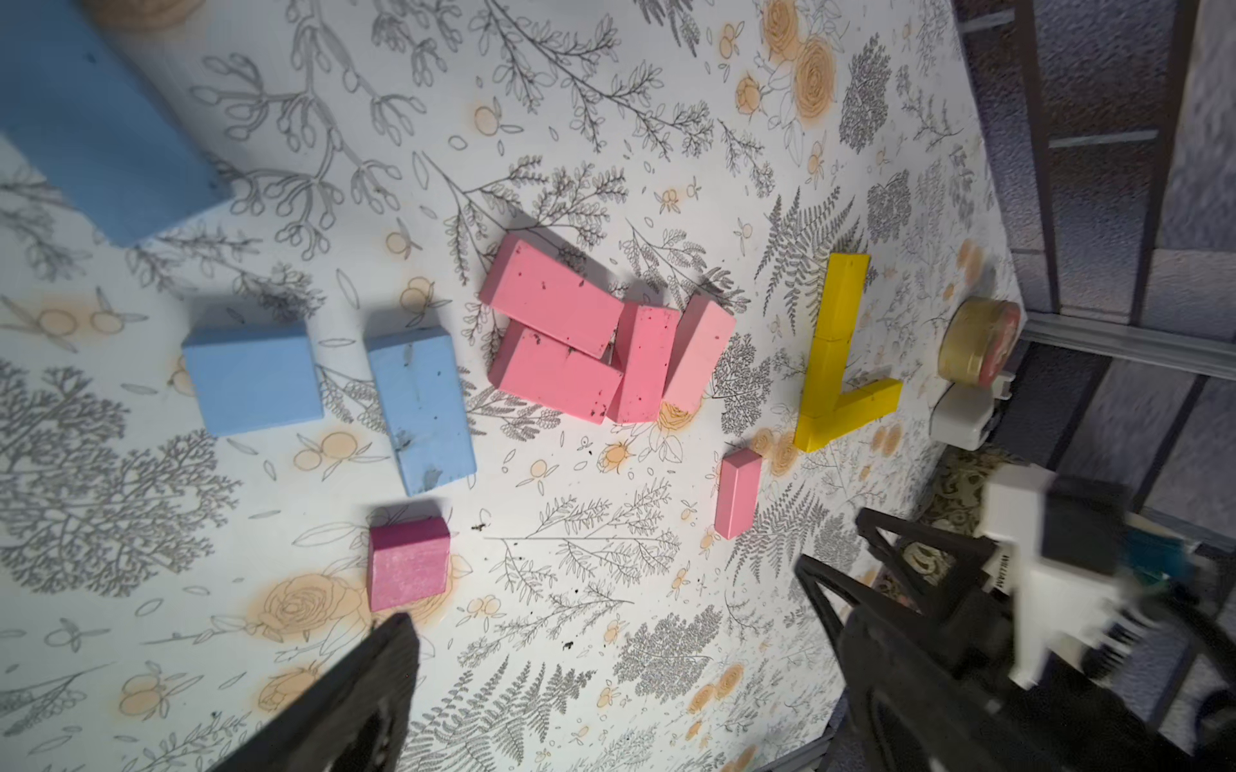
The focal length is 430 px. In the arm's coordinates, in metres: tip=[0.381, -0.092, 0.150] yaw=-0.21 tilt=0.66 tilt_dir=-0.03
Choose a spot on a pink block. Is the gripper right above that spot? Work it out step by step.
Pink block: at (534, 287)
Where the gripper would land: (458, 433)
Gap right in the picture ≈ 0.037 m
Gap up in the picture ≈ 0.053 m
Picture right, in the arm's axes = (cos(yaw), sin(yaw)) = (cos(-0.21), sin(-0.21)) = (0.978, -0.208)
Picture up, in the arm's axes = (-sin(yaw), cos(yaw)) = (0.208, 0.978)
Move = gap right × picture right + gap up × picture up = 0.037 × (0.978, -0.208) + 0.053 × (0.208, 0.978) = (0.047, 0.044) m
Target = tip + move = (0.381, -0.092) + (0.047, 0.044) = (0.428, -0.048) m
Distance to move = √(0.047² + 0.044²) = 0.064 m
Lined up (within 0.02 m)? 0.064 ≥ 0.02, so no
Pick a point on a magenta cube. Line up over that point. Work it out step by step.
Magenta cube: at (409, 548)
Where the gripper would land: (458, 433)
Gap right in the picture ≈ -0.026 m
Gap up in the picture ≈ -0.043 m
Picture right, in the arm's axes = (cos(yaw), sin(yaw)) = (cos(-0.21), sin(-0.21)) = (0.978, -0.208)
Picture up, in the arm's axes = (-sin(yaw), cos(yaw)) = (0.208, 0.978)
Move = gap right × picture right + gap up × picture up = -0.026 × (0.978, -0.208) + (-0.043) × (0.208, 0.978) = (-0.034, -0.037) m
Target = tip + move = (0.381, -0.092) + (-0.034, -0.037) = (0.347, -0.129) m
Distance to move = √((-0.034)² + (-0.037)²) = 0.050 m
Lined up to begin with (within 0.02 m)? 0.050 ≥ 0.02, so no
